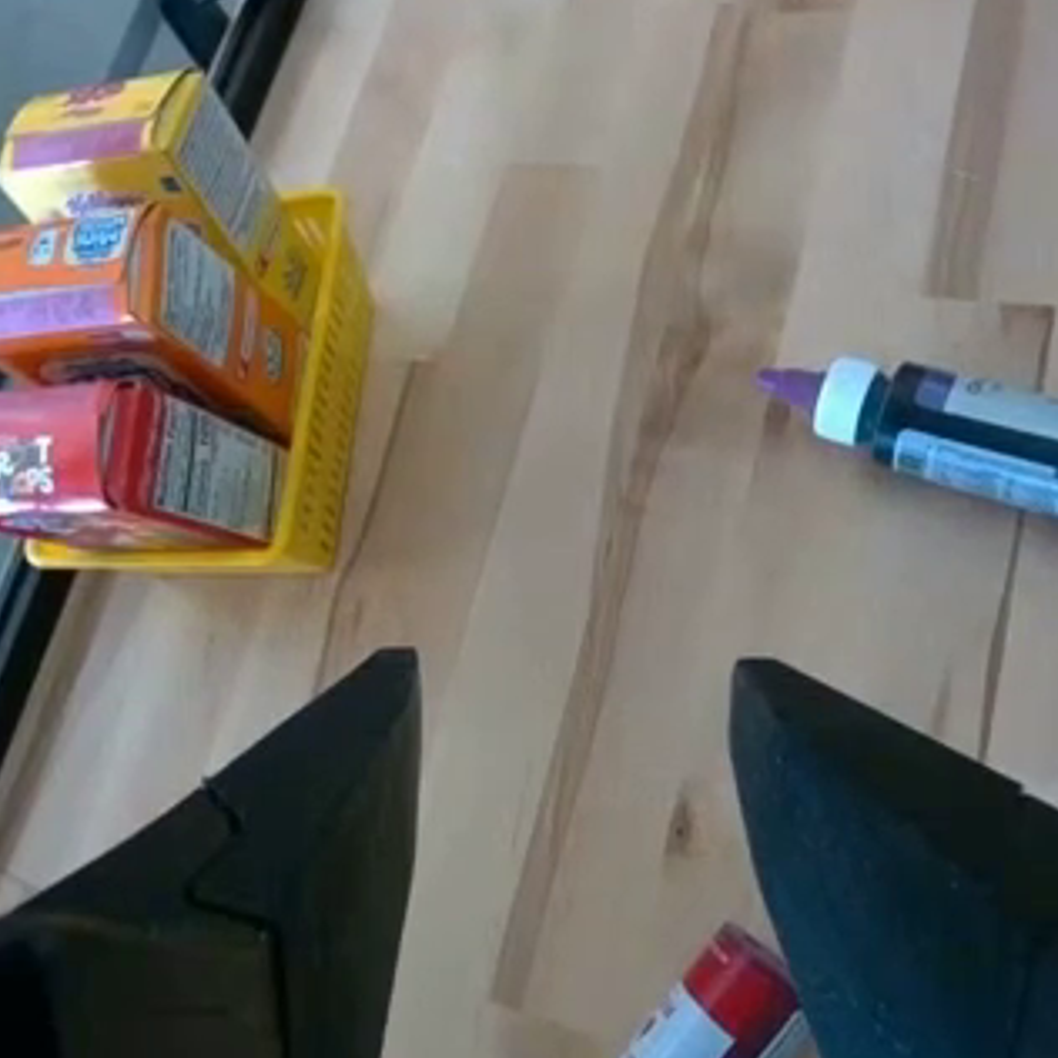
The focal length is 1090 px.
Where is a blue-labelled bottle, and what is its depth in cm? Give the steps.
Pixel: (986, 436)
Endpoints: (938, 485), (965, 381)
Size in pixels = sqrt((965 - 938)^2 + (485 - 381)^2) = 107 px
Physical size: about 3.2 cm
Depth = focal length * physical size / size in pixels = 1090 * 3.2 / 107 = 32.6 cm
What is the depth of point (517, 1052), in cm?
33.8
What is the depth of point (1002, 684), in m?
0.328
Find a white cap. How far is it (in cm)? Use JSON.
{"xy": [852, 369], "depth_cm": 35.0}
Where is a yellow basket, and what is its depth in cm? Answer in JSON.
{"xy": [329, 386], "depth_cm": 40.8}
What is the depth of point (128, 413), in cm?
32.0
